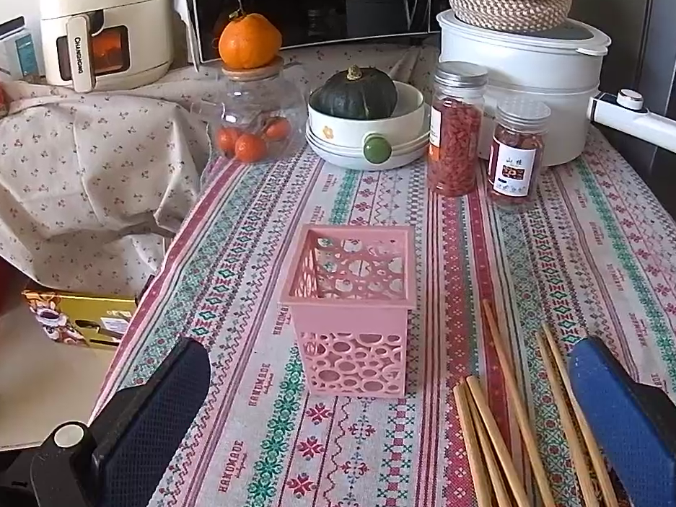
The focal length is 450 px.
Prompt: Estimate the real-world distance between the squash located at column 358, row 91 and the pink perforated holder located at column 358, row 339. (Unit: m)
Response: 0.356 meters

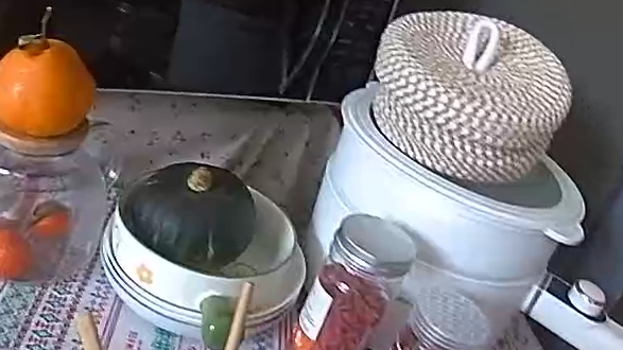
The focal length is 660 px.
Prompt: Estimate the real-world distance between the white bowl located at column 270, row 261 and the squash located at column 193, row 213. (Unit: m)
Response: 0.077 meters

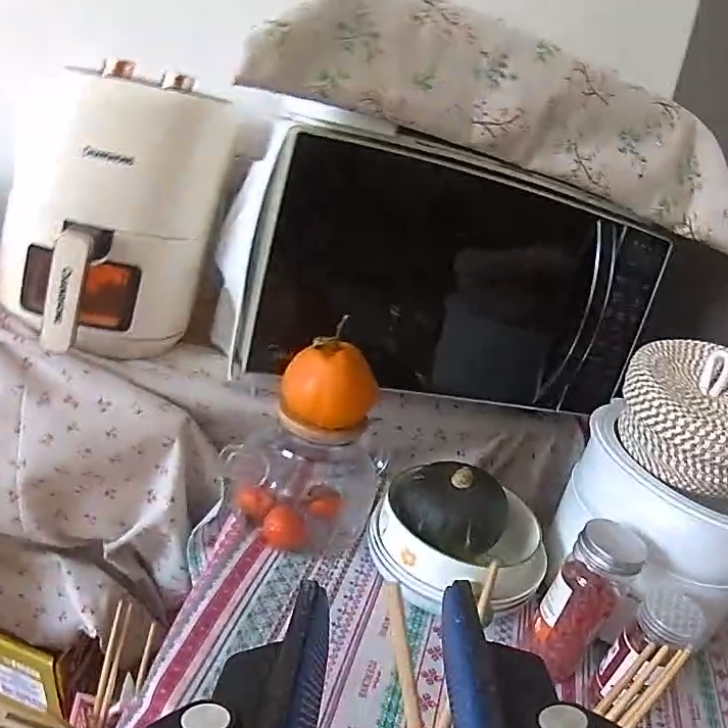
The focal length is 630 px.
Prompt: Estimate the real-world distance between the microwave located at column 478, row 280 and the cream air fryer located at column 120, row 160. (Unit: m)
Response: 0.382 meters

